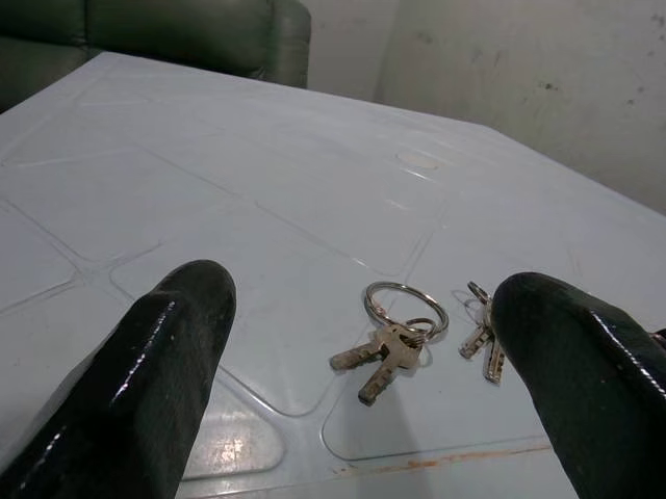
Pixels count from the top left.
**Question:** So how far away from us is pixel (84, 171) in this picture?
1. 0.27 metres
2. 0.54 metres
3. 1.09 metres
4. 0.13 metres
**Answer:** 1.

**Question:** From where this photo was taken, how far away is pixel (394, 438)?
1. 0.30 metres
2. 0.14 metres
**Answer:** 2.

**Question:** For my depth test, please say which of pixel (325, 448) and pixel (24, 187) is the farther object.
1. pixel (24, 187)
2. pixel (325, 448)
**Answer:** 1.

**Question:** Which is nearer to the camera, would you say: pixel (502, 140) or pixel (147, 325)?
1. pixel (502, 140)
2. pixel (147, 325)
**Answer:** 2.

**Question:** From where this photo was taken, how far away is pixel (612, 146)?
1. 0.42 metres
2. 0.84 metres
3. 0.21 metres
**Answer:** 2.

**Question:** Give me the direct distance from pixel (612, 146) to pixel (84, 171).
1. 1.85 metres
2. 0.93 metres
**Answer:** 2.

